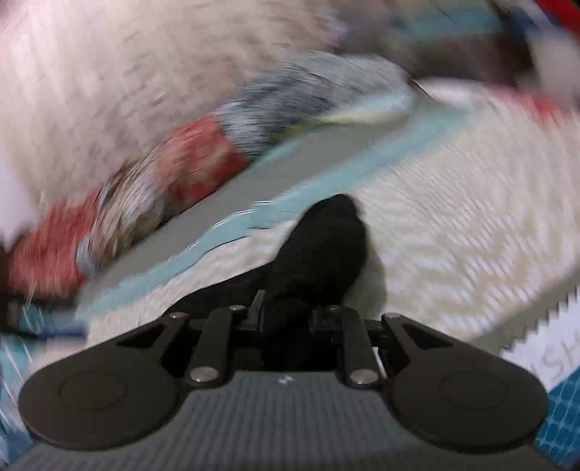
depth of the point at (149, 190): 729 millimeters.
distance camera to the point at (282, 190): 520 millimeters.
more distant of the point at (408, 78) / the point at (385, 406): The point at (408, 78).
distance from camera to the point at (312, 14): 1020 millimeters.
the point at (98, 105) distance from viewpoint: 1112 millimeters.
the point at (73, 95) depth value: 1039 millimeters.
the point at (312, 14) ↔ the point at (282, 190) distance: 1133 millimeters.
